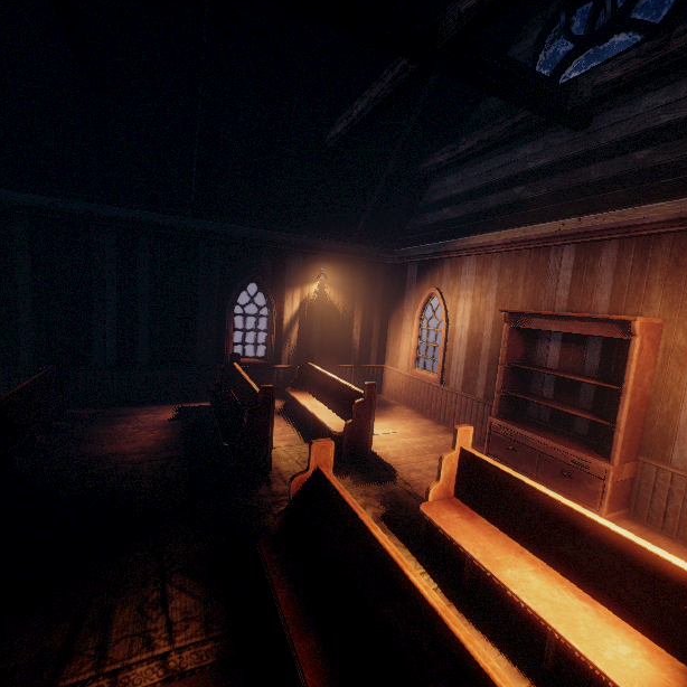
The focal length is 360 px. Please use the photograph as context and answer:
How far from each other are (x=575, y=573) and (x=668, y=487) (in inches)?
109

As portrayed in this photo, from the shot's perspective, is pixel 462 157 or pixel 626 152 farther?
pixel 462 157

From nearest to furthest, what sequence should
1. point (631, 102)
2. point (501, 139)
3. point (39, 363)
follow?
point (631, 102)
point (501, 139)
point (39, 363)

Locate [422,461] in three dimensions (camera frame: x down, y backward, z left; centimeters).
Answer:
(201, -610, -134)

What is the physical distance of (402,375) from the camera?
9.62 metres

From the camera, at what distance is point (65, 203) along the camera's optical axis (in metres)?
6.79

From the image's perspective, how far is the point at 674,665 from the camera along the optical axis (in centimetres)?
222

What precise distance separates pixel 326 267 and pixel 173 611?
7.75 meters

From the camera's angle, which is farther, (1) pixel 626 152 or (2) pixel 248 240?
(2) pixel 248 240

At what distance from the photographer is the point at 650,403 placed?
4709 mm

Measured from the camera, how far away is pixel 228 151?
23.2 feet

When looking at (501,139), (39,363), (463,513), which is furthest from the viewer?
(39,363)

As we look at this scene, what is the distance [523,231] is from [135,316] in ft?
25.7

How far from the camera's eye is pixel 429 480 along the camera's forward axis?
5439 mm

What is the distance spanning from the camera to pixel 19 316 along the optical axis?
22.3ft

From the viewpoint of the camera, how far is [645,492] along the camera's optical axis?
185 inches

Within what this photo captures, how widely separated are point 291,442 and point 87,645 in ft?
13.3

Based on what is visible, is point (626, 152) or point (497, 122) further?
point (497, 122)

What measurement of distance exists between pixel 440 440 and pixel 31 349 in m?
8.24

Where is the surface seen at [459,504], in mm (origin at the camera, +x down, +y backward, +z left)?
(1735, -3870, -1250)

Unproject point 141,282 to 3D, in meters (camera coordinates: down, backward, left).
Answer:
(-1.30, -7.58, 4.30)

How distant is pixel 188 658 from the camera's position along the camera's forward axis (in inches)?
97.4

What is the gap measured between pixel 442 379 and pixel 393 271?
3578 millimetres
